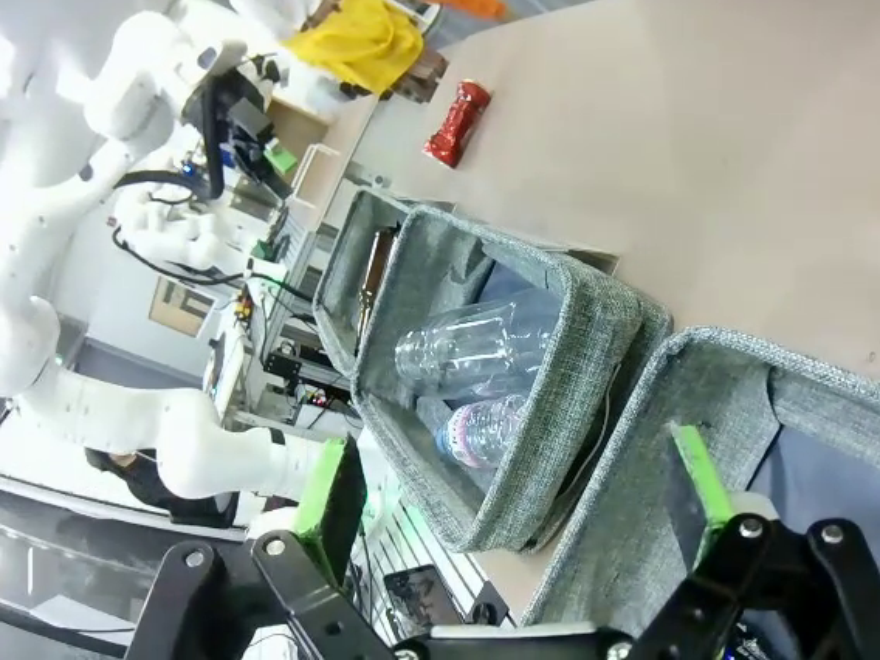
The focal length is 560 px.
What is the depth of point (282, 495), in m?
0.876
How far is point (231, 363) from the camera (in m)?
2.368
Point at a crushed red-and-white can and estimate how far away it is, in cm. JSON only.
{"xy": [450, 141], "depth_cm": 77.3}
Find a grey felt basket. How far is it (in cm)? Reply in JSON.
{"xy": [445, 256], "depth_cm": 60.3}
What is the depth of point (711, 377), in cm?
29.7
